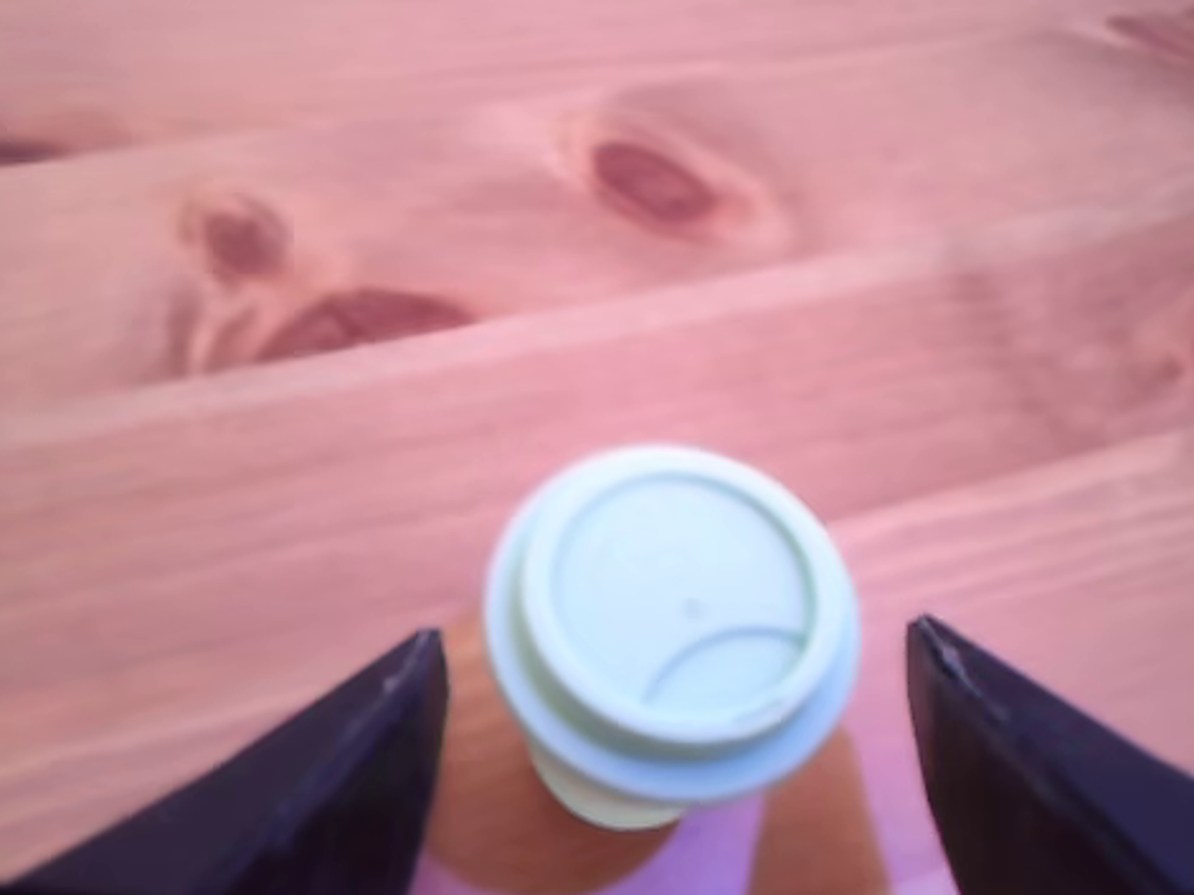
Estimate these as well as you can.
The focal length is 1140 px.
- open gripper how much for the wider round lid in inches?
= 1.2
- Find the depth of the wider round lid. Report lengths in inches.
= 4.2
